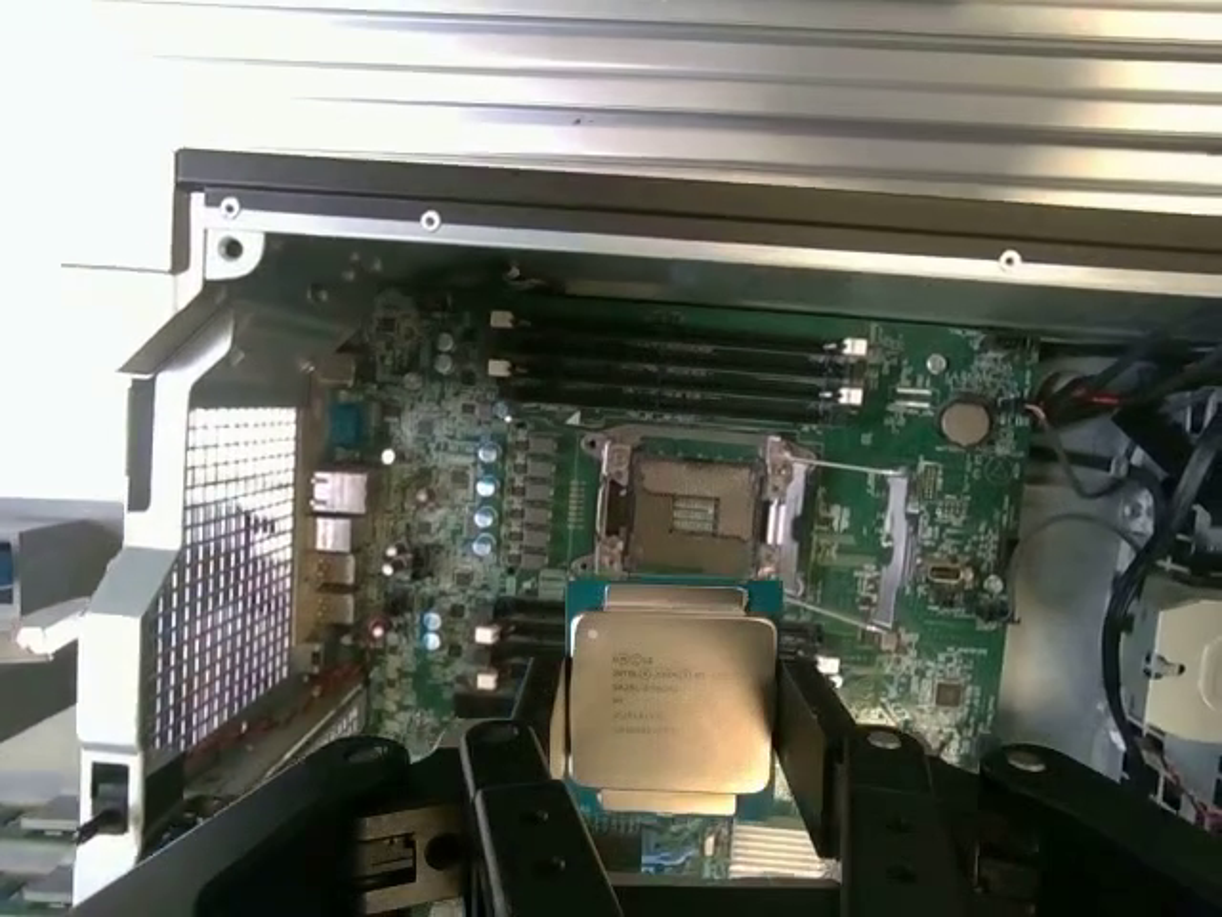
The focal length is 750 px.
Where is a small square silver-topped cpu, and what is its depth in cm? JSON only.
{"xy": [673, 692], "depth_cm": 14.3}
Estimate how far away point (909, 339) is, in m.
0.329
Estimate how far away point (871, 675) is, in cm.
34.1
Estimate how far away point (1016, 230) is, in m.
0.176
